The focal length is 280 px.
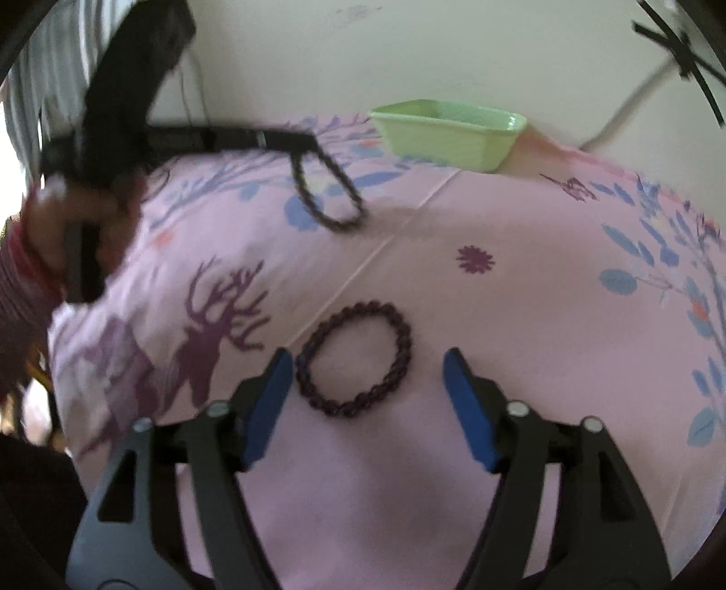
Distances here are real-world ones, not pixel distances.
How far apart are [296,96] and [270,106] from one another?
0.091m

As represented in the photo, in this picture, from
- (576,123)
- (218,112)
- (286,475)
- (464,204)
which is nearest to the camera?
(286,475)

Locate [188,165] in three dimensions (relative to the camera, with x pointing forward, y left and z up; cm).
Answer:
(44.4, 36.6, 24.8)

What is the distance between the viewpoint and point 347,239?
0.199 meters

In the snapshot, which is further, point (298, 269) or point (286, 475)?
point (298, 269)

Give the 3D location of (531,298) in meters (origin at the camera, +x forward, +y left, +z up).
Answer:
(0.144, -0.096, -0.007)

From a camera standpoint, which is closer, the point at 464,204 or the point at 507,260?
the point at 507,260

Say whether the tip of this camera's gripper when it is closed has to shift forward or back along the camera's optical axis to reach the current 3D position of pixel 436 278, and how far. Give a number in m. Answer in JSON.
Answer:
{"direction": "forward", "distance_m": 0.034}

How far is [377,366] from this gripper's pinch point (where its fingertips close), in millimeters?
4

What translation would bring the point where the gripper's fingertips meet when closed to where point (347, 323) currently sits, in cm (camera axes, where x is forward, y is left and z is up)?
(2.0, 1.2, 1.7)

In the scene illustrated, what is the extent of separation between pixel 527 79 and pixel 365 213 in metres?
0.325

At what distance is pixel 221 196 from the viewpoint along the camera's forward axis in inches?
11.39

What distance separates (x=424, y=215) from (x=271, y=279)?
124mm

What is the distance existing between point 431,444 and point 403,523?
1.45 inches

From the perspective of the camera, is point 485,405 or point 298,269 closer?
point 485,405

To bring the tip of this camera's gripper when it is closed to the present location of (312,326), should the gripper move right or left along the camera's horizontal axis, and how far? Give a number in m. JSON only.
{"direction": "left", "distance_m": 0.031}

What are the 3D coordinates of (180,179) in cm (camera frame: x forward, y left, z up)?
(38.9, 33.4, 19.3)

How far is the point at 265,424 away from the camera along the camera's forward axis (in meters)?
0.074

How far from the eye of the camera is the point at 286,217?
0.758ft

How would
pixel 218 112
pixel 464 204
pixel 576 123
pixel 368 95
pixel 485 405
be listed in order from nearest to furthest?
pixel 485 405 < pixel 464 204 < pixel 576 123 < pixel 368 95 < pixel 218 112

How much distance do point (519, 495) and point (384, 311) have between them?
4.51 inches

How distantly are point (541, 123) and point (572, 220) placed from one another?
21.9cm

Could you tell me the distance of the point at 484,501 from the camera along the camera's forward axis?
3.17 inches

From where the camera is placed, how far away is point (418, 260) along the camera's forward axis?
0.176 metres

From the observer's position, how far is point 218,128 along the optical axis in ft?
0.357

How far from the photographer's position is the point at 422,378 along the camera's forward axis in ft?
0.403

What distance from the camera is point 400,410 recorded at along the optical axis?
114 mm
